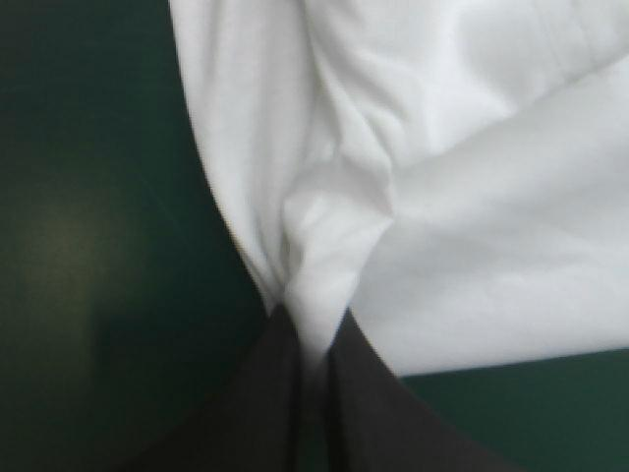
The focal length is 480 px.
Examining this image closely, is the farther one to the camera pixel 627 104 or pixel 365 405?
pixel 627 104

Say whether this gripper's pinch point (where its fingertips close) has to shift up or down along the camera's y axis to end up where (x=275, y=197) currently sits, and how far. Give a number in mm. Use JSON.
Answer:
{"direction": "up", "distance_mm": 35}

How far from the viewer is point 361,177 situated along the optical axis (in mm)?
109

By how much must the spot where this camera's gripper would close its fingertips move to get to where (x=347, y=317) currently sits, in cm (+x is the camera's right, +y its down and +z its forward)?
(0.6, -0.8, -1.3)

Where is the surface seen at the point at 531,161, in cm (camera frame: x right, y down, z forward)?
(5.0, -1.1, 11.1)

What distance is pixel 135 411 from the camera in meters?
0.12

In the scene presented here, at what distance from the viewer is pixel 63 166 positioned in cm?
10.9

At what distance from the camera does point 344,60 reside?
109 mm

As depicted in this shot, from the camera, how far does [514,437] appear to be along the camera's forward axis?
4.67 inches

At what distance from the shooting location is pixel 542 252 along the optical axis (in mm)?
113

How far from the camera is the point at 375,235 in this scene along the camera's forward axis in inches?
4.28

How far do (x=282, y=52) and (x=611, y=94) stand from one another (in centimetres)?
7.6

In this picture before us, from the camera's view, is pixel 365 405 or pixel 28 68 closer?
pixel 365 405

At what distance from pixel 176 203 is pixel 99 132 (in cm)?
2.3

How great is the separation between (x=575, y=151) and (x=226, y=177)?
79 millimetres

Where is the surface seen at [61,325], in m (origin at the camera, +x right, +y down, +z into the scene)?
(-0.057, 0.026, 0.113)

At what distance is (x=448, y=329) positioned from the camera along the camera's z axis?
0.11 metres

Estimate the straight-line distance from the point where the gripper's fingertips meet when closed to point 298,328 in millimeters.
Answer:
21

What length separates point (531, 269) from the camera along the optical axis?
11.3 cm

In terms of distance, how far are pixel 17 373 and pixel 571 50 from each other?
148 millimetres

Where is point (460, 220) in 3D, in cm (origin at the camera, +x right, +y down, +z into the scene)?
(3.4, 0.2, 10.9)

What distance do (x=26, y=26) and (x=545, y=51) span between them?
116mm

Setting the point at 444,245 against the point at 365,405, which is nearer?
the point at 365,405

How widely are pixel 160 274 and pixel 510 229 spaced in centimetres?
8.1

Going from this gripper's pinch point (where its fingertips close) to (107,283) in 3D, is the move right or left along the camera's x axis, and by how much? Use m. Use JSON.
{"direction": "left", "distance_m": 0.048}
